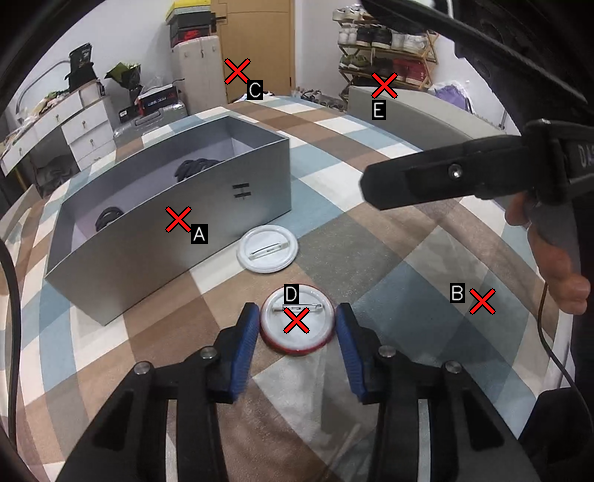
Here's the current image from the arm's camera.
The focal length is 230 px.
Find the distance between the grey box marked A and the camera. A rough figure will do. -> 118 mm
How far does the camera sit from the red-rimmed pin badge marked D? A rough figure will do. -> 121 mm
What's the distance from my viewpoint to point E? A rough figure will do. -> 1105 mm
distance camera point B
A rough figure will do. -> 126 mm
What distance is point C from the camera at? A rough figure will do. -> 1480 mm
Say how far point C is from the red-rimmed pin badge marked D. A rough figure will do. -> 2188 mm
